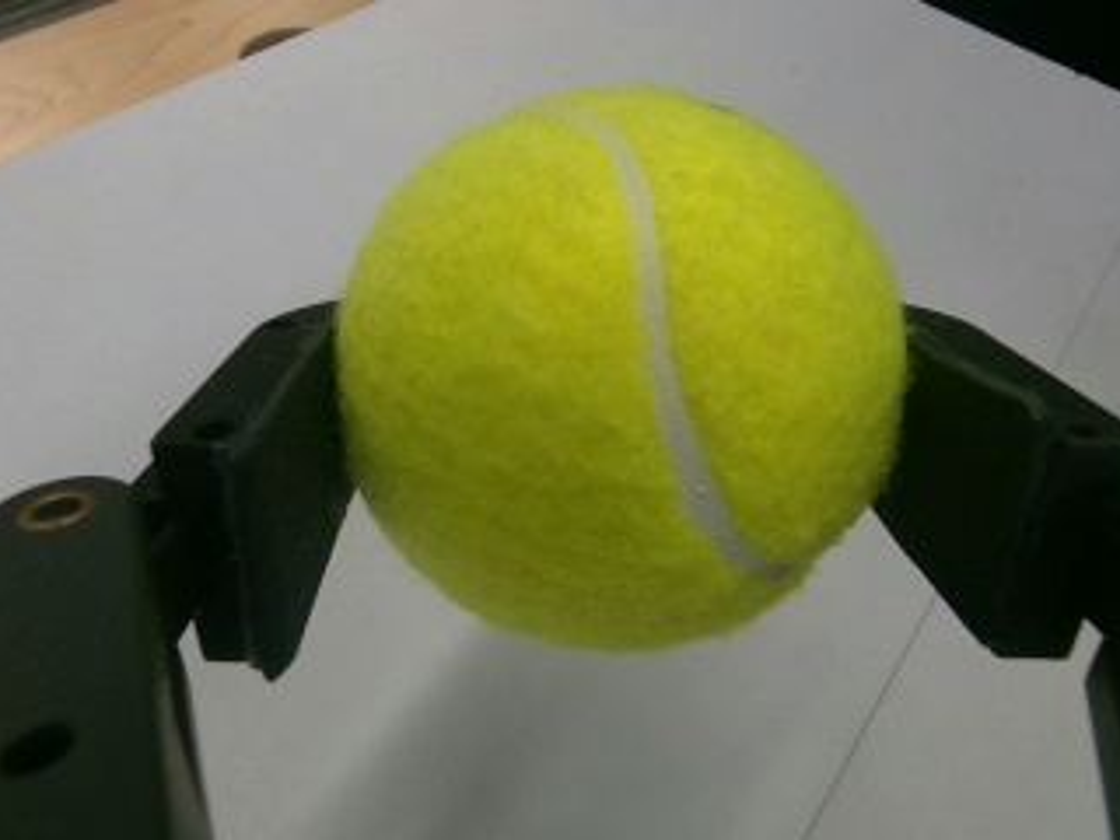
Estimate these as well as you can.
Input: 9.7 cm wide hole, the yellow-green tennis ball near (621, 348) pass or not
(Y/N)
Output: Y
